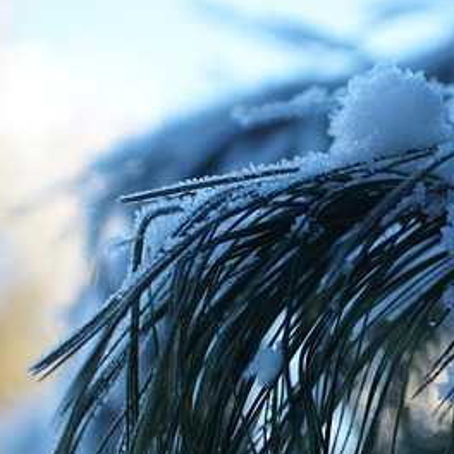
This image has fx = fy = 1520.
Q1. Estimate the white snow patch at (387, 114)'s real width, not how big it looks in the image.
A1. It measures about 3.3cm.

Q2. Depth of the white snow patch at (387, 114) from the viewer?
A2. That's 43.5cm.

